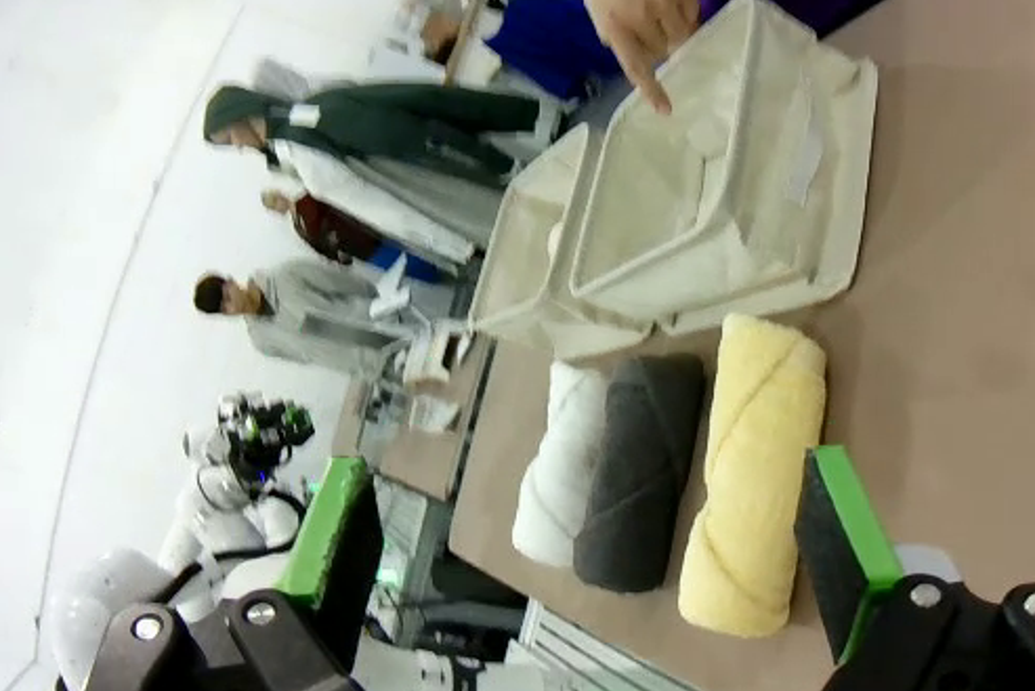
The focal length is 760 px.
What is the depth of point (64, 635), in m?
0.71
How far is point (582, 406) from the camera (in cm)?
78.8
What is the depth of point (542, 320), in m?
0.86
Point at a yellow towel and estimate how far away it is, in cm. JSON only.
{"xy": [737, 576], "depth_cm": 46.4}
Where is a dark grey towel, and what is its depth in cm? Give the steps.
Pixel: (653, 402)
Edge pixels: (614, 588), (664, 358)
Apparent size = sqrt((664 - 614)**2 + (588 - 358)**2) = 235 px
Physical size ~ 20.5 cm
Distance = focal length * physical size / apparent size = 760 * 20.5 / 235 = 66.3 cm
